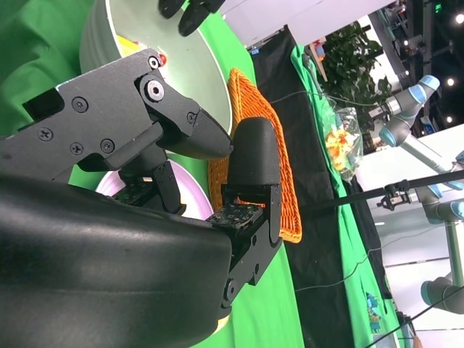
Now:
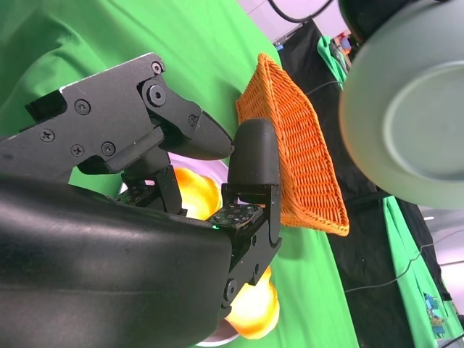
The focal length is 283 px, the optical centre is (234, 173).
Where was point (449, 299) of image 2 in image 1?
[390, 298]
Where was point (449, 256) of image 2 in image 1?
[394, 259]
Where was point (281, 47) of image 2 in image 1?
[257, 51]
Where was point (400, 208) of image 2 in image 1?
[354, 214]
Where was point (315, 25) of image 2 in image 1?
[291, 34]
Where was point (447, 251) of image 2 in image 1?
[392, 255]
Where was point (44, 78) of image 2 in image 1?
[21, 90]
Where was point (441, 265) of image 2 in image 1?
[386, 267]
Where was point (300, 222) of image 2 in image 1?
hidden
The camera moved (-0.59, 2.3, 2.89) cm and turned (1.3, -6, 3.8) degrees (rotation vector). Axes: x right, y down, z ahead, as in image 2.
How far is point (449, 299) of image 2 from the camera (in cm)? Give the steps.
Match in image 1: (390, 298)
Lens distortion: small
Without the rotation = (390, 298) rotated by (-1.3, 6, -3.8) degrees = (442, 302)
Parallax in x = 442 − 449 = -7 px, too small to triangulate
Depth by eye ≈ 102.1 cm
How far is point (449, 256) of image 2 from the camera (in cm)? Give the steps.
Match in image 1: (394, 259)
Lens distortion: small
Without the rotation = (394, 259) rotated by (-1.3, 6, -3.8) degrees = (443, 260)
Parallax in x = 443 − 449 = -6 px, too small to triangulate
Depth by eye ≈ 140.5 cm
